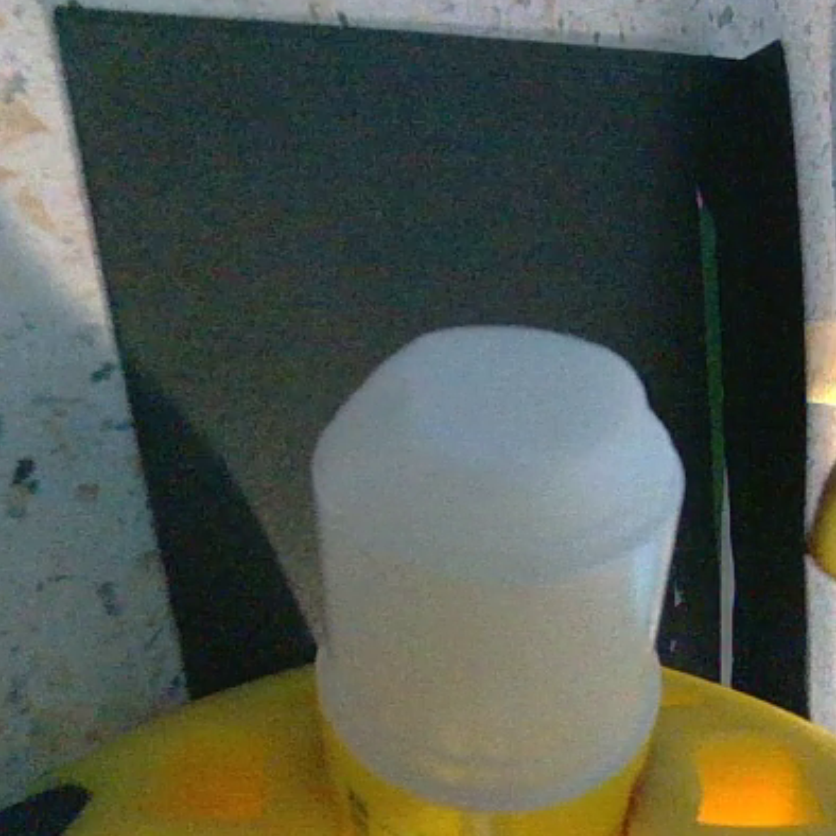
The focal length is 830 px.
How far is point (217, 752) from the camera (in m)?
0.07
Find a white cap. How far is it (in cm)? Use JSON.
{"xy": [501, 476], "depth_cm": 4.5}
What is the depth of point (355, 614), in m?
0.05
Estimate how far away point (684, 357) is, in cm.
15.4
